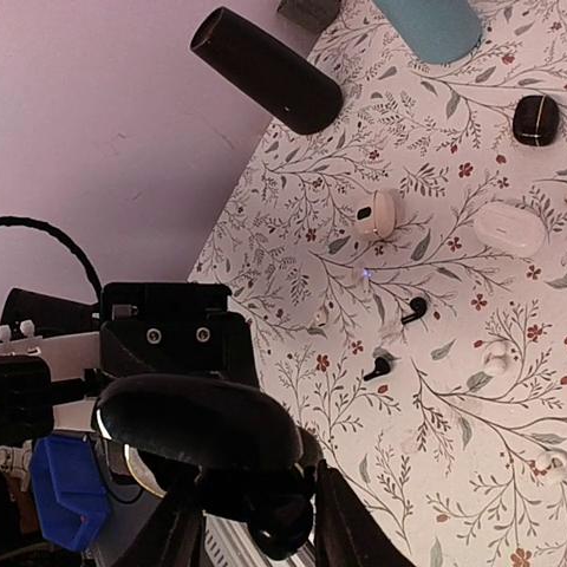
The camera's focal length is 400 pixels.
The sideways correction needed to align the end effector with the black earbud at x=419, y=306 is 6 in right.
The sideways correction needed to align the end effector with the small black case at x=538, y=112 is 10 in right.
Measured along the approach axis, the fingertips are short of the small black case at x=538, y=112 by 10 in.
Looking down the gripper's axis, the fingertips are behind the black earbud at x=419, y=306 by 9 in.
